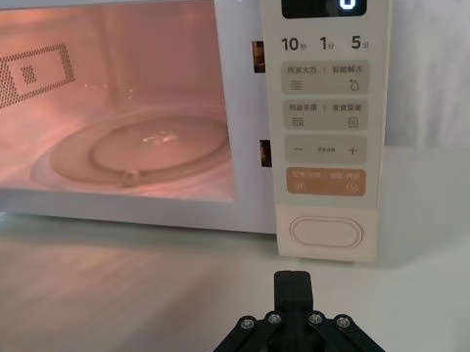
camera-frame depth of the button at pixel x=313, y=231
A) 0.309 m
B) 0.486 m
A)
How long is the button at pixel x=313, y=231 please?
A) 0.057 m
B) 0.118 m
A)
